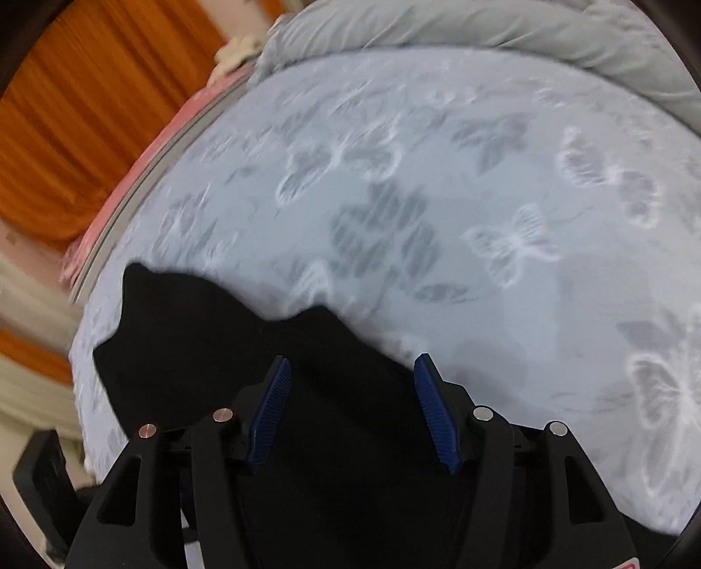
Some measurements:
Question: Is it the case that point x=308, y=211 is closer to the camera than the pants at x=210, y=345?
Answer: no

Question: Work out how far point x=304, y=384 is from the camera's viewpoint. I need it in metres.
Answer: 0.15m

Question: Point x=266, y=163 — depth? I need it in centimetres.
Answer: 31cm

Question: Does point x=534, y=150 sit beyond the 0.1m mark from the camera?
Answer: yes

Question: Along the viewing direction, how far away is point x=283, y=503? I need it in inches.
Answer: 5in

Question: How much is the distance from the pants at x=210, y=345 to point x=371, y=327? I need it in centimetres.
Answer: 13cm

